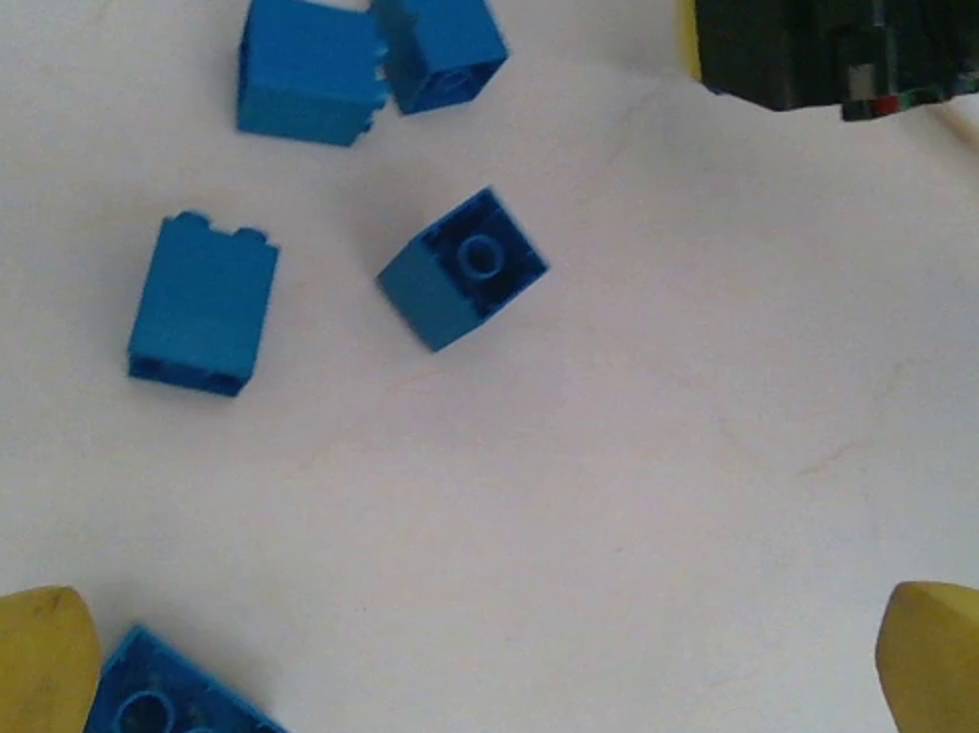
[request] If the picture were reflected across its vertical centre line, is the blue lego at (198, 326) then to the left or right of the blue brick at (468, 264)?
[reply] right
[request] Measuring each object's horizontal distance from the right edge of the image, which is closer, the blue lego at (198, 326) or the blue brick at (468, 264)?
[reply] the blue brick
